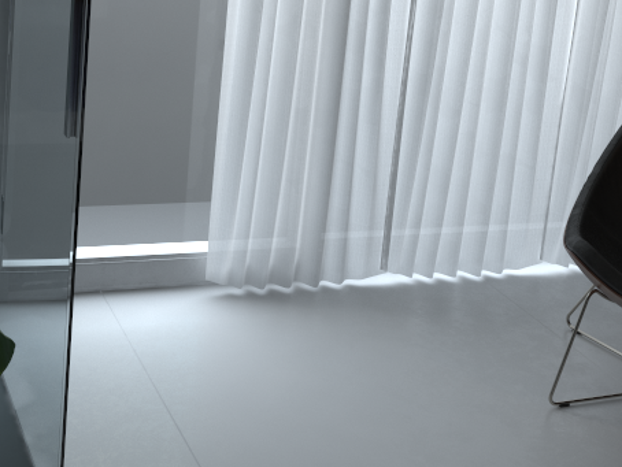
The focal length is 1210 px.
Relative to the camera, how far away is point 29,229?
7.64ft

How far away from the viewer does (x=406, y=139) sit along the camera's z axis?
3906 mm

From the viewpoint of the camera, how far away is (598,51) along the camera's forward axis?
401 centimetres

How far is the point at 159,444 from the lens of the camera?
2.95 meters

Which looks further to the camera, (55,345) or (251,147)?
(251,147)

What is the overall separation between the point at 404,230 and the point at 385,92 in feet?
1.55

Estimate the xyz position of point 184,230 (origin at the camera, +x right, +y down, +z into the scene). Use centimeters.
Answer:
(-40, -1, 385)

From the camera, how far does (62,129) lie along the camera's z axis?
228cm

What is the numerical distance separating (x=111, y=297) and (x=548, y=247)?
154cm

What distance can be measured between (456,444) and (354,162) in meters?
1.10

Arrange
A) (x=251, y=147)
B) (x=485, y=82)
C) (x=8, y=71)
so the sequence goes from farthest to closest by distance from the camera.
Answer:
1. (x=485, y=82)
2. (x=251, y=147)
3. (x=8, y=71)

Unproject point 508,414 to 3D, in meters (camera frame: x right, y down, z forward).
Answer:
(0.52, 0.47, 3.27)

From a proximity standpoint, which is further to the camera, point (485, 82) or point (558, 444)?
point (485, 82)

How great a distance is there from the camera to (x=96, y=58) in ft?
11.6

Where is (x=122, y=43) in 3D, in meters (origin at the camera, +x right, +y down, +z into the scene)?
(-0.56, -0.56, 3.56)

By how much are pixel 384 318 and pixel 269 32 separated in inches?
37.2

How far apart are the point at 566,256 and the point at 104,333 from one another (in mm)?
1698

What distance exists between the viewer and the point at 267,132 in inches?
147

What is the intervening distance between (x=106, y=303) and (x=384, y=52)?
3.73 feet

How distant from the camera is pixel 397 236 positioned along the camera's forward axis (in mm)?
4002

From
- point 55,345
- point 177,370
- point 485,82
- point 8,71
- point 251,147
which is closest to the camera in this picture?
point 8,71

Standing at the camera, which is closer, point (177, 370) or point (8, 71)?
point (8, 71)

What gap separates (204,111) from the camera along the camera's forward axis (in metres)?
3.73
